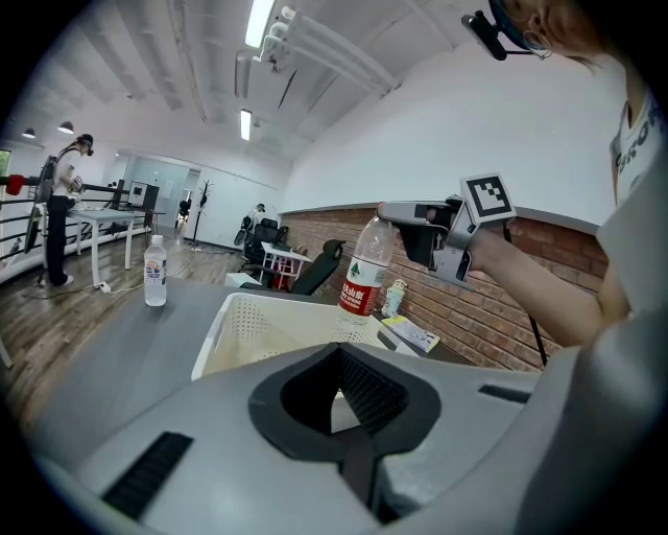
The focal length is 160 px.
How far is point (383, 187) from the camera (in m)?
1.027
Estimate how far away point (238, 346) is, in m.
0.322
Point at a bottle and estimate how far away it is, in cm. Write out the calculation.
Location: (374, 248)
Edges: (350, 266), (384, 277)
Size in the image = √((384 − 350)² + (277 − 266)²) = 36 px
Actual size ≈ 5.8 cm
Distance from the camera = focal length × actual size / size in the image = 160 × 5.8 / 36 = 25.8 cm
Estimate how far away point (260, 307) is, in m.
0.339
